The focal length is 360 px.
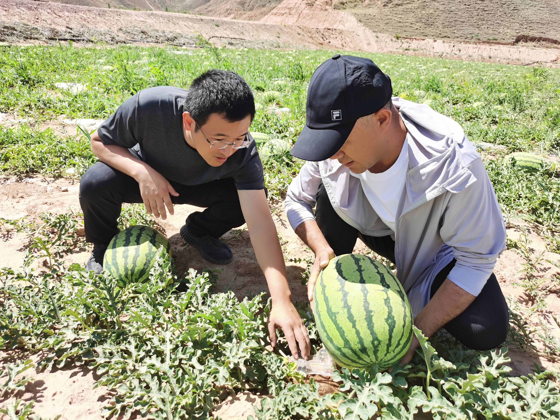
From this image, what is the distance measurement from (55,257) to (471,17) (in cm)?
5967

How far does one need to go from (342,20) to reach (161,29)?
29886 millimetres

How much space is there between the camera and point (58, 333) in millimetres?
1922

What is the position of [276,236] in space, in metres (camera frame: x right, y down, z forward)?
(-0.02, 0.17, 2.29)

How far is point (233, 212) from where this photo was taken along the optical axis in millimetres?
2820

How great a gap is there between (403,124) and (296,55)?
14400 millimetres

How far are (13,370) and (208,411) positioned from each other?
3.16ft

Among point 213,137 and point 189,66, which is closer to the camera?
point 213,137

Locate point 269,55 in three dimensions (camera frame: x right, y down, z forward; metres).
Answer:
(-0.38, -5.87, 13.68)

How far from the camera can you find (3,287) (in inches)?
84.9

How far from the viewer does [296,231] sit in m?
2.33

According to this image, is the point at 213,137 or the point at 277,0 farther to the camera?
the point at 277,0

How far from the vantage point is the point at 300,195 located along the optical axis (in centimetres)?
245

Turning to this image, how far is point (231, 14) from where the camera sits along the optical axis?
199ft

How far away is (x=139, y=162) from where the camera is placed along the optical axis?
243 cm

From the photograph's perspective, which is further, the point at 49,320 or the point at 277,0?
the point at 277,0

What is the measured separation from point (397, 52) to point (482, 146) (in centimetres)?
3952

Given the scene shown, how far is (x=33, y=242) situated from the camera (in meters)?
2.79

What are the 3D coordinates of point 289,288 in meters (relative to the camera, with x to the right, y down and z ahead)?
(0.06, 0.49, 2.27)

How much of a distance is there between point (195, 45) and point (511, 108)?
19384 mm

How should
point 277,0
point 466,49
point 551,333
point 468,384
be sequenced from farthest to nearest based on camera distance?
point 277,0 → point 466,49 → point 551,333 → point 468,384

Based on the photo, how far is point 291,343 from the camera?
1.87m

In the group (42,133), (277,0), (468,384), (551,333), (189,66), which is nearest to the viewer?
(468,384)
